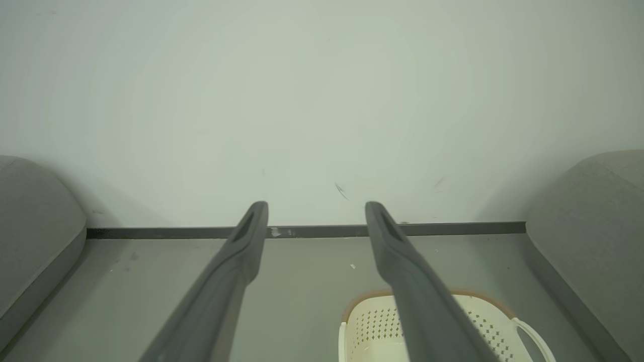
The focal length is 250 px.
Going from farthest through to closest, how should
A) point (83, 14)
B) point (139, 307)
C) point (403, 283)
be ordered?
point (139, 307) → point (83, 14) → point (403, 283)

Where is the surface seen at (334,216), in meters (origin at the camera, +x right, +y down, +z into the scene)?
(0.037, 0.122, 0.720)

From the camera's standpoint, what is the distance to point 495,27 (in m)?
0.447

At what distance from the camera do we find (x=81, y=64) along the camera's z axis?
1.662 feet

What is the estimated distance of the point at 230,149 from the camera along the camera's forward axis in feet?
2.000

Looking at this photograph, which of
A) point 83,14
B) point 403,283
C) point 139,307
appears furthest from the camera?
point 139,307

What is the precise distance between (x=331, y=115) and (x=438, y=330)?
52.6cm

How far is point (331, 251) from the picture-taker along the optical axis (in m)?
0.701

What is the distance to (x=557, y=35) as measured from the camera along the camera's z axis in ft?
1.457

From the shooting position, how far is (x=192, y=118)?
57.0 cm

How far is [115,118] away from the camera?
1.887 ft

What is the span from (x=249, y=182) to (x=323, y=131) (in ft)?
0.815

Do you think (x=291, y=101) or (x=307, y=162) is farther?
(x=307, y=162)

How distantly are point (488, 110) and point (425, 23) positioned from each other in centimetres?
23.6

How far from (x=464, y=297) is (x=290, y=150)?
464 millimetres

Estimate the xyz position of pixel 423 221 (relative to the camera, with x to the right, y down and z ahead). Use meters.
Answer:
(0.297, 0.137, 0.721)

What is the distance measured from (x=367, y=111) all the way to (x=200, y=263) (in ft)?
1.950

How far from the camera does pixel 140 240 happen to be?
750mm

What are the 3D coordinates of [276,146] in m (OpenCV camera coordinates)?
(-0.111, -0.068, 0.602)

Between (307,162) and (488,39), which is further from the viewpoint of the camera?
(307,162)

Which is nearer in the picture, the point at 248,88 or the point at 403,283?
the point at 403,283

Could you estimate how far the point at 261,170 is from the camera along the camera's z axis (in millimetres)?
642

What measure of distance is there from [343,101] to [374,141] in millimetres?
120
